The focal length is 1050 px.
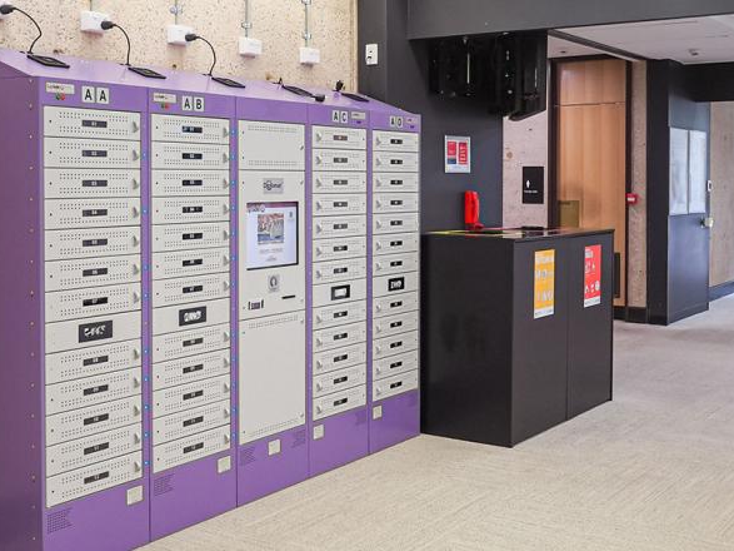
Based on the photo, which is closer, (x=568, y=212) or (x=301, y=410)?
(x=301, y=410)

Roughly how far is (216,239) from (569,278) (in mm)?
2426

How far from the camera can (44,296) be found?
3.52 meters

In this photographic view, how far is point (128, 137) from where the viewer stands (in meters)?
3.80

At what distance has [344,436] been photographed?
5061 mm

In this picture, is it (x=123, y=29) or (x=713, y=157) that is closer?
(x=123, y=29)

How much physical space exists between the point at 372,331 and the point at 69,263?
6.37ft

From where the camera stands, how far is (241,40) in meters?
4.95

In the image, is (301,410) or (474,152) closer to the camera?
(301,410)

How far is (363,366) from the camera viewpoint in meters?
5.16

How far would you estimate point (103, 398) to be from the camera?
148 inches

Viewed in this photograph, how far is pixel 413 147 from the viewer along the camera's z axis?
543cm

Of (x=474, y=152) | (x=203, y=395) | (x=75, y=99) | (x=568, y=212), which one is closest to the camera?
(x=75, y=99)

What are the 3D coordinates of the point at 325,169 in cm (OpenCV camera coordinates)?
(-19, -48, 483)

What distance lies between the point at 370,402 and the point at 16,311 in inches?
83.2

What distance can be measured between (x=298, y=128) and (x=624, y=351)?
15.2 feet

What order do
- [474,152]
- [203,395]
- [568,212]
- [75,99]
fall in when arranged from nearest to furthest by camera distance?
[75,99] < [203,395] < [474,152] < [568,212]

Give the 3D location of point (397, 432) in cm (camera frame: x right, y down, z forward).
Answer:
(16, 81, 546)

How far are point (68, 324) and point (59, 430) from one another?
0.36 meters

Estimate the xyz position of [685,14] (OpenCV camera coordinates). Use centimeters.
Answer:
(152, -124, 504)

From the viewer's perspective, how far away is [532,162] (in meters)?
9.83

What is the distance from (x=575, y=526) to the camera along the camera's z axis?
13.9ft

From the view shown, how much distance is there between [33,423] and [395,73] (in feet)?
9.66
